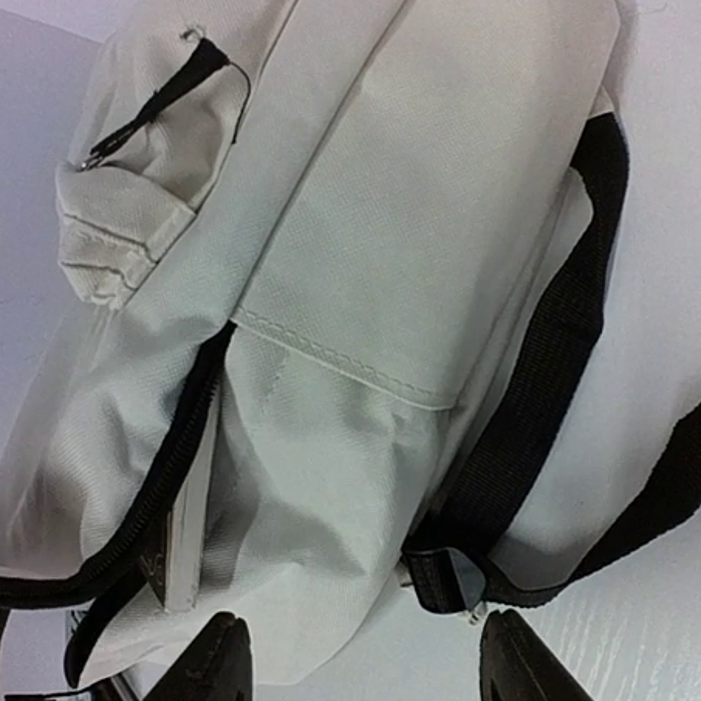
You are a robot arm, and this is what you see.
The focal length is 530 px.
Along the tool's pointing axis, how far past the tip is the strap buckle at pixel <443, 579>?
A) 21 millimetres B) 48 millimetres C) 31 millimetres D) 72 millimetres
D
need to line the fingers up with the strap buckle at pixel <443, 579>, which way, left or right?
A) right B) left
A
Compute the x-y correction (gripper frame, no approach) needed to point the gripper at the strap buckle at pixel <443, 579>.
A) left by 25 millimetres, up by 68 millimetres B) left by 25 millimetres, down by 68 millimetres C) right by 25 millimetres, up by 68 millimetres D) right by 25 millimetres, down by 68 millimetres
D
